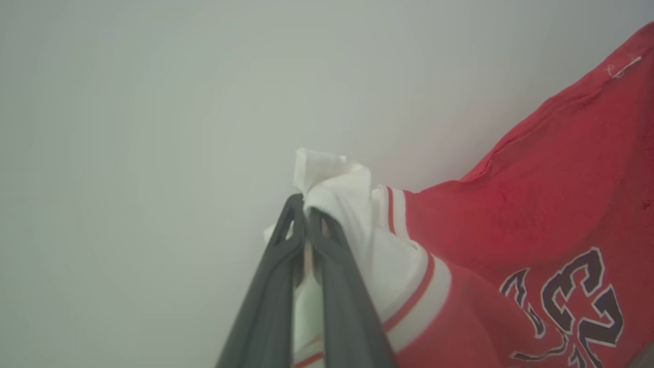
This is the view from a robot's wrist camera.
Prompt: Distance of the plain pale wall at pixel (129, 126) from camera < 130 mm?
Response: No.

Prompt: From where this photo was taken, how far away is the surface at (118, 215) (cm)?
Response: 23.2 cm.

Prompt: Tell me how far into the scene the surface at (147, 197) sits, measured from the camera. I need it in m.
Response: 0.234 m.

